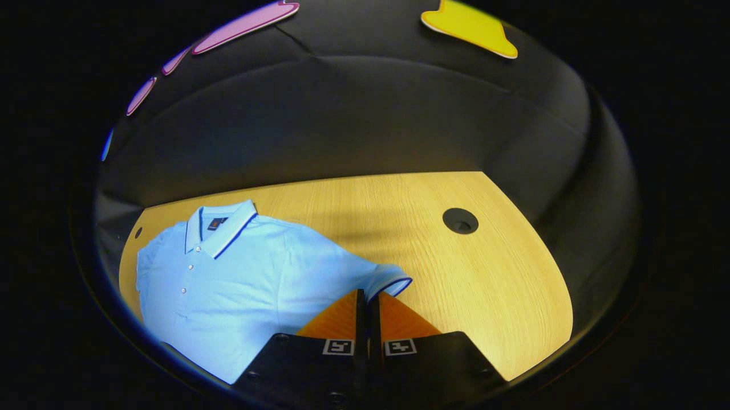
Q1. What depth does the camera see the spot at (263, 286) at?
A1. roughly 171 mm

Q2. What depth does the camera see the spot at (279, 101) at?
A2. roughly 168 mm

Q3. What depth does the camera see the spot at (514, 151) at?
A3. roughly 263 mm

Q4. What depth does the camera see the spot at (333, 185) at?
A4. roughly 304 mm

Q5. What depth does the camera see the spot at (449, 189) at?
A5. roughly 290 mm

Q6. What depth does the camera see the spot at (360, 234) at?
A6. roughly 232 mm

